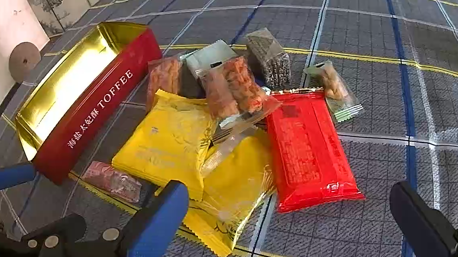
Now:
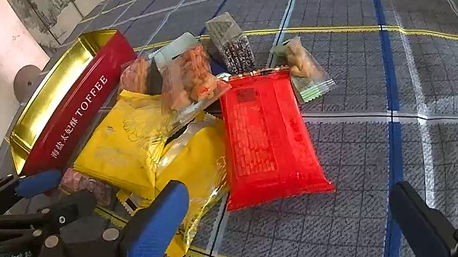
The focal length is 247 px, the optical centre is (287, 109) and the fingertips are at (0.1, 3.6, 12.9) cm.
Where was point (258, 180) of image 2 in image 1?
[305, 187]
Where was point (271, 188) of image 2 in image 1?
[314, 194]
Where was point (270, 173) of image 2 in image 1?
[315, 182]
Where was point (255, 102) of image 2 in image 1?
[298, 118]
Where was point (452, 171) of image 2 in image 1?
[454, 188]
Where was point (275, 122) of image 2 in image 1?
[317, 138]
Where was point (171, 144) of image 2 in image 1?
[215, 149]
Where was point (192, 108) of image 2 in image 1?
[235, 117]
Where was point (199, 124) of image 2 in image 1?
[244, 133]
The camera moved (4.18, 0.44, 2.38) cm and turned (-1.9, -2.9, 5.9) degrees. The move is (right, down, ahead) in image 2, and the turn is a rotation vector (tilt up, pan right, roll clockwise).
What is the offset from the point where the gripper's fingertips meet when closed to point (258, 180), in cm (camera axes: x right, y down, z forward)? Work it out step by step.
Same point in image 1: (305, 187)
Lens distortion: small
With the camera's turn undone = (305, 187) rotated by (1.9, 2.9, -5.9) degrees = (325, 176)
Disparity in x = 325 − 258 = 67 px
Pixels from centre = 325 − 287 = 38 px
Depth = (focal length × move right − pixels from centre × move ahead) / disparity = (247 × 4.18 − 38 × 2.38) / 67 = (1032.46 − 90.44) / 67 = 942.02 / 67 = 14.1 cm
Right of the camera ≈ -1.7 cm
Down from the camera ≈ 4.2 cm
Offset = (right, down, depth) − fingertips = (-1.7, 4.2, 14.1) − (0.1, 3.6, 12.9) = (-1.8, 0.6, 1.2) cm
Is that point where the fingertips would close? maybe
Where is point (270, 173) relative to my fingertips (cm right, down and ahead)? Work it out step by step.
Same point in image 1: (315, 182)
Lens distortion: small
With the camera's turn undone = (315, 182) rotated by (1.9, 2.9, -5.9) degrees = (334, 170)
Disparity in x = 334 − 270 = 64 px
Pixels from centre = 334 − 287 = 47 px
Depth = (focal length × move right − pixels from centre × move ahead) / disparity = (247 × 4.18 − 47 × 2.38) / 64 = (1032.46 − 111.86) / 64 = 920.6 / 64 = 14.4 cm
Right of the camera = (x − centre x) × depth / focal length = (270 − 287) × 14.4 / 247 = -1.0 cm
Down from the camera = (y − centre y) × depth / focal length = (173 − 109) × 14.4 / 247 = 3.7 cm
Offset = (right, down, depth) − fingertips = (-1.0, 3.7, 14.4) − (0.1, 3.6, 12.9) = (-1.1, 0.1, 1.5) cm
Is that point where the fingertips would close? maybe
